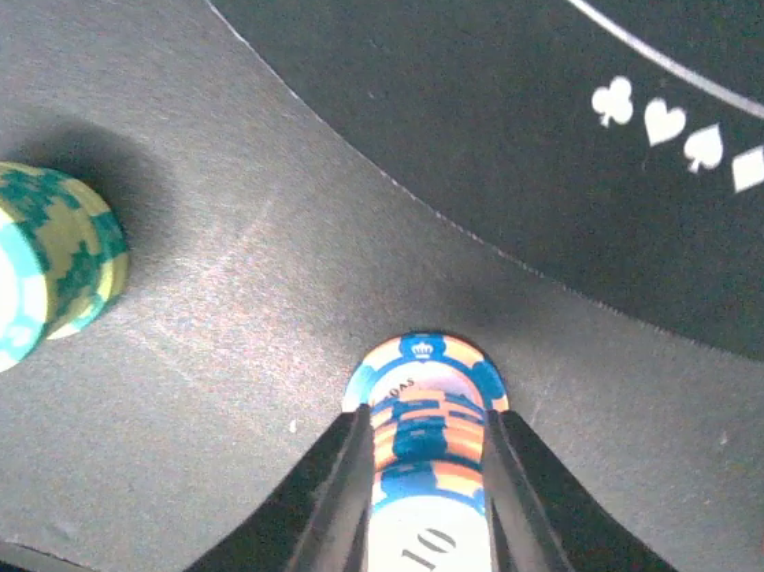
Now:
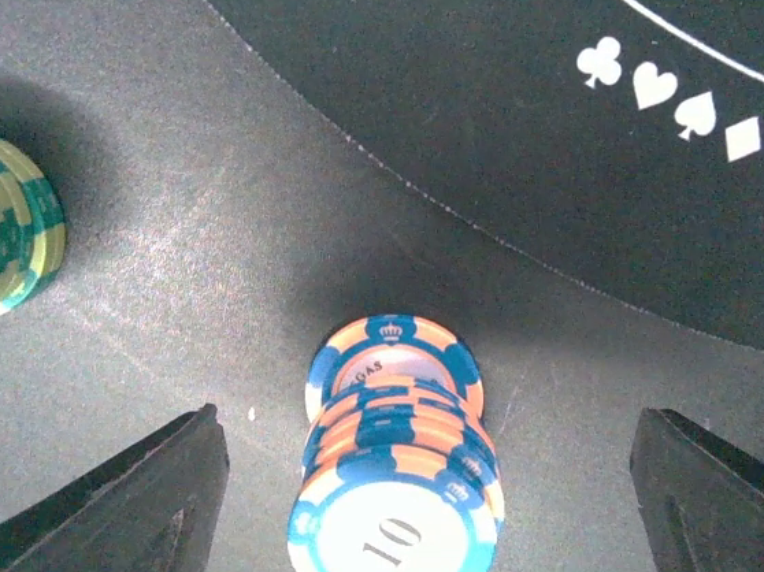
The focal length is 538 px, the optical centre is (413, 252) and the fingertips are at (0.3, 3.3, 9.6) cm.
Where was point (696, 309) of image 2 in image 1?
[709, 329]
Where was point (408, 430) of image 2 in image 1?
[441, 440]
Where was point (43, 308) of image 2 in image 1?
[105, 329]
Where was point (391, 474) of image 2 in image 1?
[432, 490]
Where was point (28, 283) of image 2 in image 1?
[95, 307]
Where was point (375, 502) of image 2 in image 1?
[415, 513]
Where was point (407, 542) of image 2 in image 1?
[442, 549]
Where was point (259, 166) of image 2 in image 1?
[302, 199]
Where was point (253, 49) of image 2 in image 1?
[298, 96]
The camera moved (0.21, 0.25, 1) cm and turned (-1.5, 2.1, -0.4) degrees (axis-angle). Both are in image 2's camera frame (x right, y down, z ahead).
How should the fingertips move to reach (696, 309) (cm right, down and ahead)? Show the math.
Match in image 1: (709, 329)
Lens distortion: small
With the camera's turn undone = (709, 329) rotated by (1.5, -2.1, 0.4) degrees = (682, 315)
Parallax in x = 682 - 696 = -14 px
Pixels from centre = 682 - 413 = 269 px
Depth = (focal length × move right - pixels from centre × move ahead) / parallax = (538 × 0.21 - 269 × 1) / (-14) = (112.98 - 269) / (-14) = -156.02 / (-14) = 11.1 cm
Right of the camera = (x - centre x) × depth / focal length = (696 - 413) × 11.1 / 538 = 5.8 cm
Down from the camera = (y - centre y) × depth / focal length = (309 - 252) × 11.1 / 538 = 1.2 cm
Offset = (right, down, depth) - fingertips = (5.8, 1.2, 11.1) - (0.3, 3.3, 9.6) = (5.5, -2.1, 1.5) cm
Would closing now pinch that exact spot? no
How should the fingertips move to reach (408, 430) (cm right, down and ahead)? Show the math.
Match in image 1: (441, 440)
Lens distortion: small
With the camera's turn undone = (441, 440) rotated by (1.5, -2.1, 0.4) degrees = (420, 424)
Parallax in x = 420 - 408 = 12 px
Pixels from centre = 420 - 413 = 7 px
Depth = (focal length × move right - pixels from centre × move ahead) / parallax = (538 × 0.21 - 7 × 1) / 12 = (112.98 - 7) / 12 = 105.98 / 12 = 8.8 cm
Right of the camera = (x - centre x) × depth / focal length = (408 - 413) × 8.8 / 538 = -0.1 cm
Down from the camera = (y - centre y) × depth / focal length = (430 - 252) × 8.8 / 538 = 2.9 cm
Offset = (right, down, depth) - fingertips = (-0.1, 2.9, 8.8) - (0.3, 3.3, 9.6) = (-0.4, -0.4, -0.8) cm
Would closing now pinch that exact spot? yes
